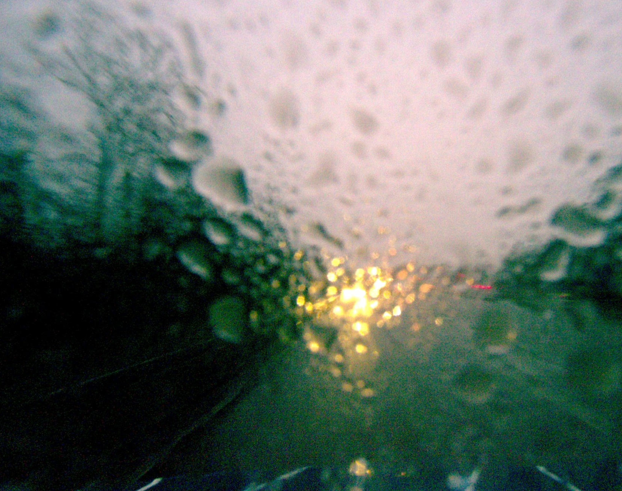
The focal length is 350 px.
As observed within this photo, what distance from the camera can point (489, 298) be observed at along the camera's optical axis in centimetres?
3810

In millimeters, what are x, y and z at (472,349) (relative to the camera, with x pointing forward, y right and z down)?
(8036, 4094, 2614)

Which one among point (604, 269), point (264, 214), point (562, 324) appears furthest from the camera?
point (264, 214)

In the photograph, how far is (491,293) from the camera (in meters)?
36.3

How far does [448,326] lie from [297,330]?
5.93 meters

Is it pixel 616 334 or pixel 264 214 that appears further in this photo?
pixel 264 214

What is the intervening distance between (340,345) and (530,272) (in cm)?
7683

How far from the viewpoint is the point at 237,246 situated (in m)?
35.5

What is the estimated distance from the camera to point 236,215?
41.2m

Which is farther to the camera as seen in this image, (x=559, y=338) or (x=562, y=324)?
(x=562, y=324)

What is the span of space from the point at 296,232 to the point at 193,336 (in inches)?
2089

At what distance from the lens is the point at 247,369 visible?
717cm

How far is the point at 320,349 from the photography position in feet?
31.3

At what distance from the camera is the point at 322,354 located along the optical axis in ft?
28.1

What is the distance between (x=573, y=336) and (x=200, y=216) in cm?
2590

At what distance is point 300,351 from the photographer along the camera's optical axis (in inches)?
359

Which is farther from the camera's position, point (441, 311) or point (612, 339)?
point (441, 311)

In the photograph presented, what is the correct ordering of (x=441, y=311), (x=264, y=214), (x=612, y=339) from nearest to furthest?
(x=612, y=339) < (x=441, y=311) < (x=264, y=214)

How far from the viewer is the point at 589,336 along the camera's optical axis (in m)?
9.27

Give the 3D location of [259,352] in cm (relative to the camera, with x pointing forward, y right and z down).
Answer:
(884, -130, 275)

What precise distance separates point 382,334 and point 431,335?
1.65 m

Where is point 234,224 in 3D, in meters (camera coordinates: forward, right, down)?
(37.03, -7.47, -1.89)

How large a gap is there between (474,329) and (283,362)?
739cm
